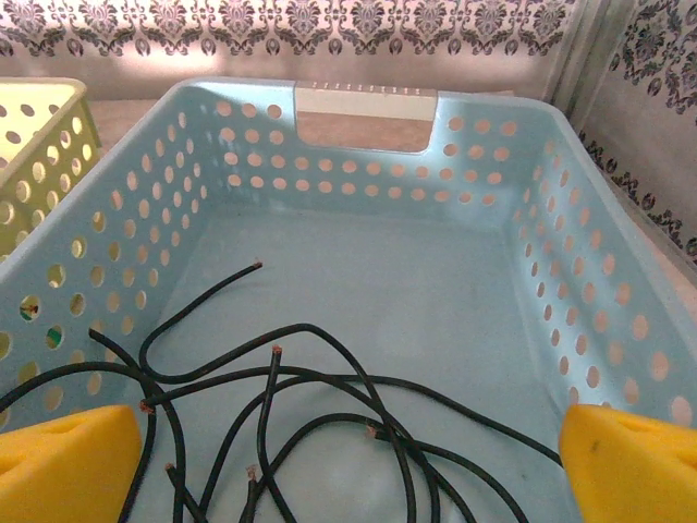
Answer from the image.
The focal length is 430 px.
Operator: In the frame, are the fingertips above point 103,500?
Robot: yes
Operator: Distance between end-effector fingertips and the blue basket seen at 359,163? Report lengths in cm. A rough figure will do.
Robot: 20 cm
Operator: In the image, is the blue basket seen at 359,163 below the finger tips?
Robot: no
